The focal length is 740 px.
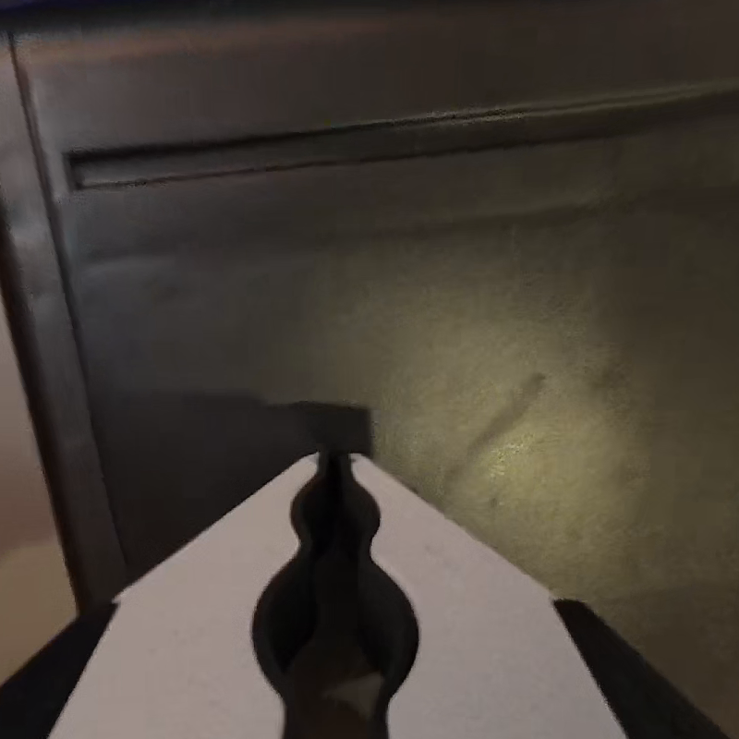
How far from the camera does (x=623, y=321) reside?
15.9 cm

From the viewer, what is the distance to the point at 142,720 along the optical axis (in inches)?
2.81

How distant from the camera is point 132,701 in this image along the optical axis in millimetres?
74

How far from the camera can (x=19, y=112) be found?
14.1 cm

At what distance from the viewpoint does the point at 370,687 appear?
6.36 inches

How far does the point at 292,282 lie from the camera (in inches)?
5.90
